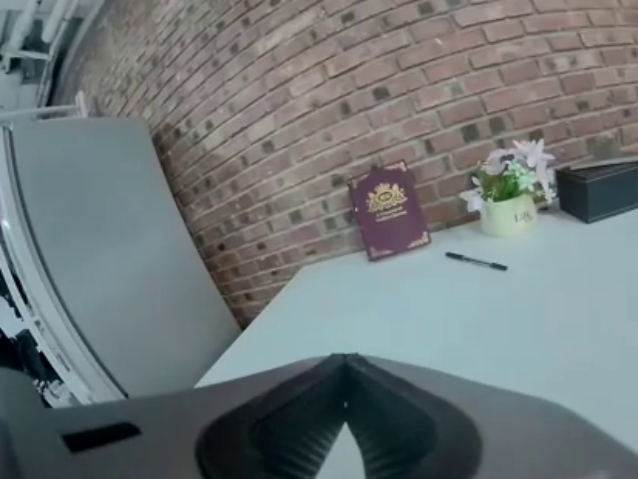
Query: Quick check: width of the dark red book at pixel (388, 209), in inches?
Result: About 6.1 inches, judging by the image.
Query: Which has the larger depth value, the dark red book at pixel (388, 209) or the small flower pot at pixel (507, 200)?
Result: It's the dark red book.
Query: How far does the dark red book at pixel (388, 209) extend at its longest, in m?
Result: It's 0.225 metres long.
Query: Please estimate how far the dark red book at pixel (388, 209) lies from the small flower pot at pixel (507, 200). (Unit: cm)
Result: About 26.6 centimetres apart.
